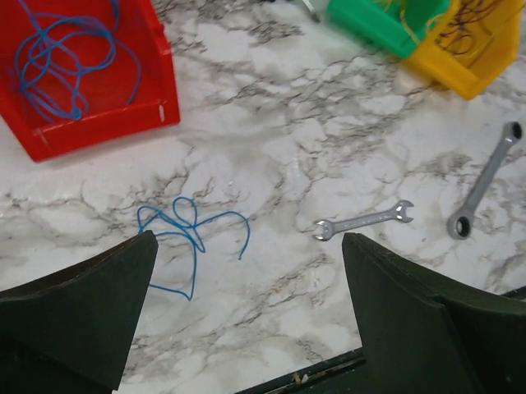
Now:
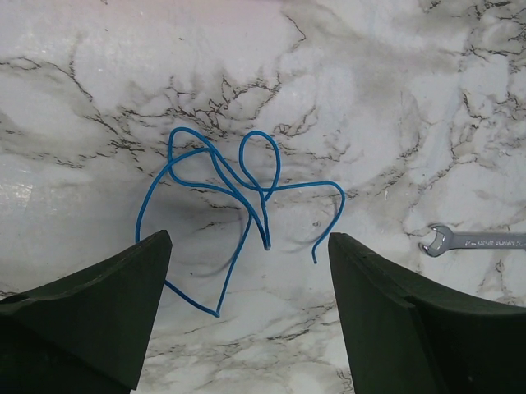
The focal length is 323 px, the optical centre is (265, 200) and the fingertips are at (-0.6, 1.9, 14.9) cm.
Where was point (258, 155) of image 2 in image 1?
[188, 211]
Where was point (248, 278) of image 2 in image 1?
[207, 285]
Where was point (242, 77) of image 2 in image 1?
[167, 175]
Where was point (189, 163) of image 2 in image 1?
[151, 225]
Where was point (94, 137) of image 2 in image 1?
[98, 227]
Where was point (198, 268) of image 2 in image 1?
[174, 285]
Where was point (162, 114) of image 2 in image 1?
[130, 205]
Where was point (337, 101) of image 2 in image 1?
[223, 171]
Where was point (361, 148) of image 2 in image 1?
[248, 191]
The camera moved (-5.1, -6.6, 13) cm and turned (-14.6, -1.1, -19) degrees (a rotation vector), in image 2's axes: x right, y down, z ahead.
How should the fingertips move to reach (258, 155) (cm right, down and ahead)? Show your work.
Match in image 1: (188, 211)
Lens distortion: small
Without the rotation = (188, 211) rotated by (14.6, 1.1, 19) degrees = (206, 103)
Shift in x = 206 - 258 = -52 px
Pixels from centre = 206 - 265 = -59 px
Depth = (focal length * move right - pixels from centre * move ahead) / shift = (323 * (-5.1) - (-59) * 13) / (-52) = (-1647.3 - (-767)) / (-52) = -880.3 / (-52) = 16.9 cm
Right of the camera = (x - centre x) * depth / focal length = (258 - 265) * 16.9 / 323 = -0.4 cm
Down from the camera = (y - centre y) * depth / focal length = (155 - 200) * 16.9 / 323 = -2.4 cm
From the fingertips = (right, down, depth) - fingertips = (-0.4, -2.4, 16.9) - (-0.6, 1.9, 14.9) = (0.2, -4.3, 2.0) cm
Is that point where the fingertips would close? no
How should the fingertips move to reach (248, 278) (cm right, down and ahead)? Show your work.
Match in image 1: (207, 285)
Lens distortion: small
Without the rotation = (207, 285) rotated by (14.6, 1.1, 19) degrees = (204, 181)
Shift in y = 181 - 278 = -97 px
Pixels from centre = 181 - 200 = -19 px
Depth = (focal length * move down - pixels from centre * move ahead) / shift = (323 * (-6.6) - (-19) * 13) / (-97) = (-2131.8 - (-247)) / (-97) = -1884.8 / (-97) = 19.4 cm
Right of the camera = (x - centre x) * depth / focal length = (248 - 265) * 19.4 / 323 = -1.0 cm
Down from the camera = (y - centre y) * depth / focal length = (278 - 200) * 19.4 / 323 = 4.7 cm
From the fingertips = (right, down, depth) - fingertips = (-1.0, 4.7, 19.4) - (-0.6, 1.9, 14.9) = (-0.4, 2.8, 4.5) cm
Is that point where the fingertips would close? no
